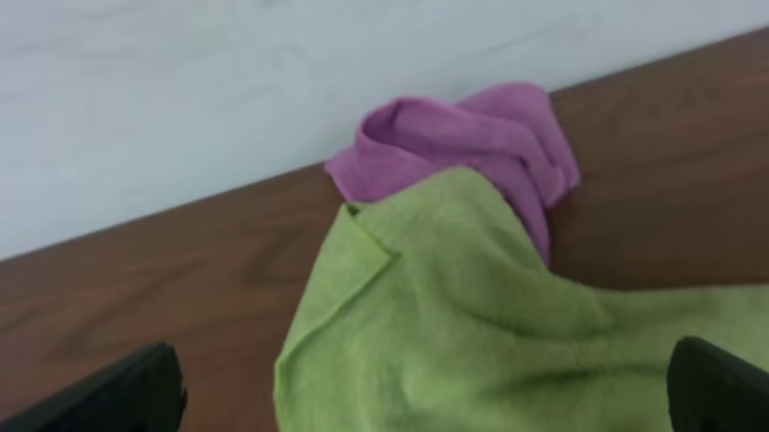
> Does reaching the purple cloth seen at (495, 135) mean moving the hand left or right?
right
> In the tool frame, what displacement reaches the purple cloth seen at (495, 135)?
right: 5.0 cm, then down: 3.1 cm, then forward: 25.1 cm
